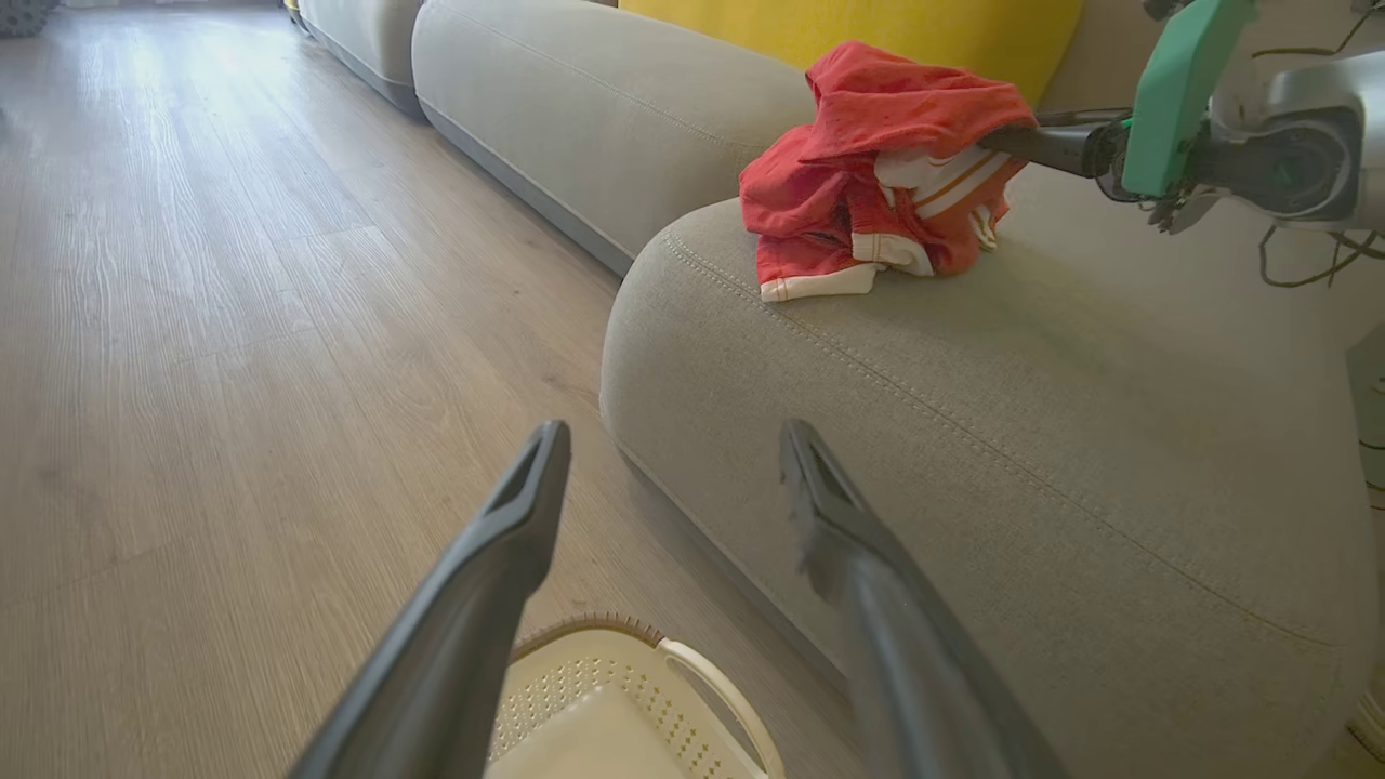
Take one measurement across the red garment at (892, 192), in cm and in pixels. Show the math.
Actual size ≈ 17.7 cm
Opposite edges: (763, 155), (994, 222)
Size in the image = sqrt((994 - 763)^2 + (222 - 155)^2) = 241 px
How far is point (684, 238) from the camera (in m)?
0.454
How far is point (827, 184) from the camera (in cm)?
35.6
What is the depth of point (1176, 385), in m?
0.331
